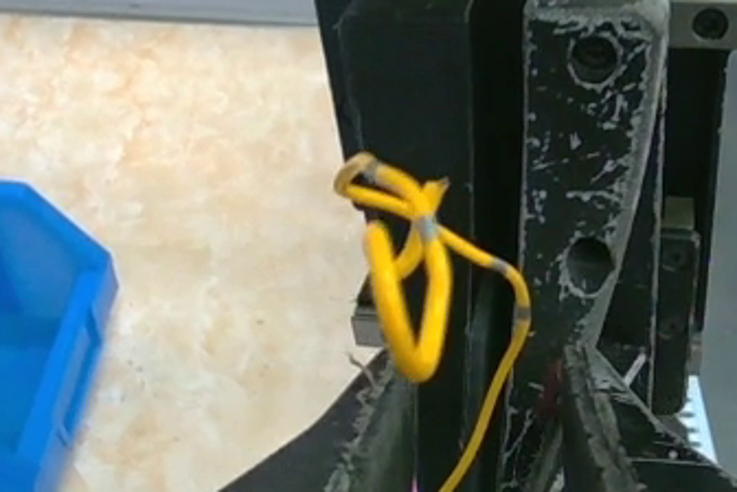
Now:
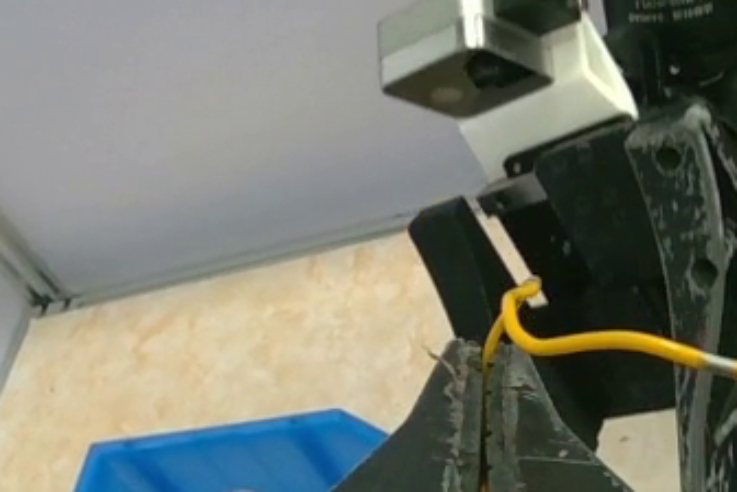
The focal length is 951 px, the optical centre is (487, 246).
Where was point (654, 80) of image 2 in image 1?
moved
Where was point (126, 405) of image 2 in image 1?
out of view
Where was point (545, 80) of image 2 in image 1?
moved
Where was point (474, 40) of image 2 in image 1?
moved
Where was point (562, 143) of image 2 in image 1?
moved
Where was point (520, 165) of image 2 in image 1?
moved
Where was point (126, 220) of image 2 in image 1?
out of view
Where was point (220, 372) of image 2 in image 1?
out of view
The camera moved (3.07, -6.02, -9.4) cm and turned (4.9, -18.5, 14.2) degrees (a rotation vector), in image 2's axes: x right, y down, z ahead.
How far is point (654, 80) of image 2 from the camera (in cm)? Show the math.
In image 1: it moved, so can't triangulate
Depth by eye ≈ 33.4 cm
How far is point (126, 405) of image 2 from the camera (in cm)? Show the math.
In image 1: out of view, so can't triangulate
Depth by eye ≈ 89.2 cm
